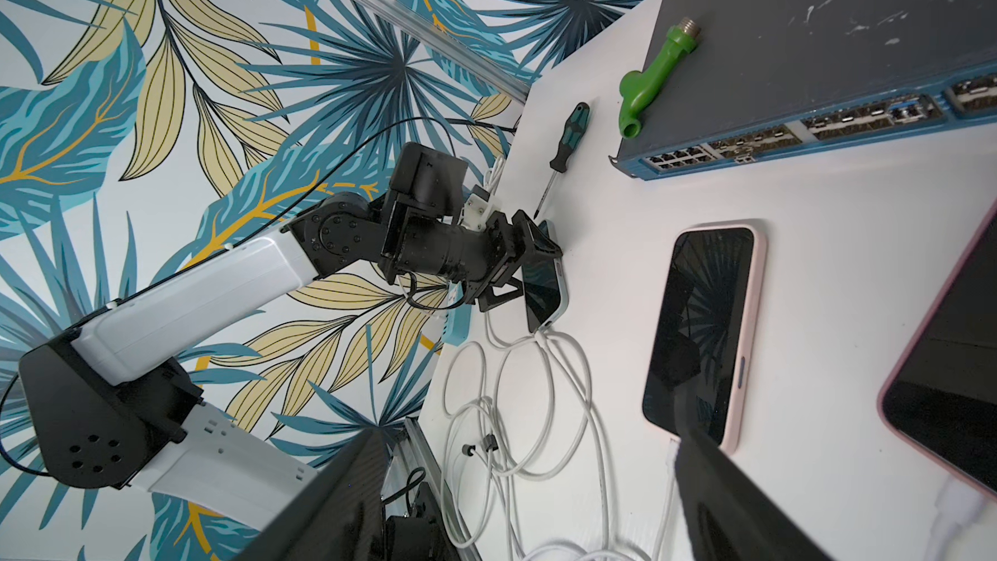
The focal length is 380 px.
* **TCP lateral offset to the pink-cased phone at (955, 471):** right by 7.1 in
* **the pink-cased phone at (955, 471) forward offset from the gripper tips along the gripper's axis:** 1.5 in
